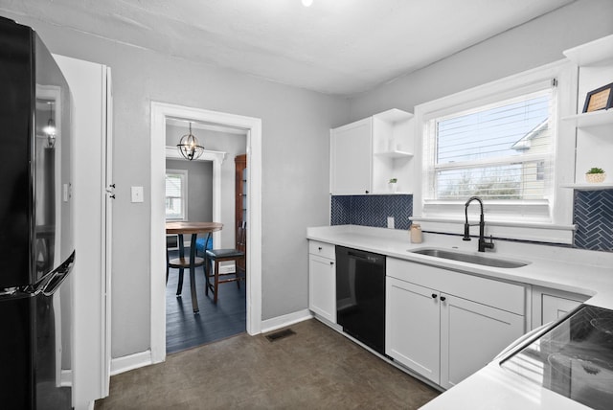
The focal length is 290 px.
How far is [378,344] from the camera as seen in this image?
7.82 ft

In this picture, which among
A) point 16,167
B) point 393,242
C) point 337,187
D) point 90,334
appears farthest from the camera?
point 337,187

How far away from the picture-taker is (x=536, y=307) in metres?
1.50

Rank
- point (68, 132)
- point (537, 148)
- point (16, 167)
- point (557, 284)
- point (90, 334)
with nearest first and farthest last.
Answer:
1. point (16, 167)
2. point (68, 132)
3. point (557, 284)
4. point (90, 334)
5. point (537, 148)

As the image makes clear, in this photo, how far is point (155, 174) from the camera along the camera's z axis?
2.42 metres

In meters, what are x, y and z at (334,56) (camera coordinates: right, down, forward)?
(0.24, -1.27, 2.53)

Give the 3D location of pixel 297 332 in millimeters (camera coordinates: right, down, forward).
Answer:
(-90, 1268, 2922)

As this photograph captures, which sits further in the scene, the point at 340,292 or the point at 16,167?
the point at 340,292

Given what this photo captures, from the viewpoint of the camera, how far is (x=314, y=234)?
3.31m

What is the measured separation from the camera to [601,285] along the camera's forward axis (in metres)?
1.36

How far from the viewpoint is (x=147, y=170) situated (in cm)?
239

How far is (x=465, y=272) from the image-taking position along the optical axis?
5.89 ft

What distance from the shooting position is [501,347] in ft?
5.34

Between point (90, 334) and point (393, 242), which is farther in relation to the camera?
point (393, 242)

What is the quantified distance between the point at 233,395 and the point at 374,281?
51.9 inches

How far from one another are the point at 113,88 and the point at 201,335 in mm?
2275

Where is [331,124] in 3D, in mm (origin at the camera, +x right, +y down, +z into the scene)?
(298, -949, 3455)

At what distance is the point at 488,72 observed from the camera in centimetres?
226

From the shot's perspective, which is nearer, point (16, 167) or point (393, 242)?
point (16, 167)

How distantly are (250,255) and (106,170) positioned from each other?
1497 mm

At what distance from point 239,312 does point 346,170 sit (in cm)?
202

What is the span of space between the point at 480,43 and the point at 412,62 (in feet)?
1.73

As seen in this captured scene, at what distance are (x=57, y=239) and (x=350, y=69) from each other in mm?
2584
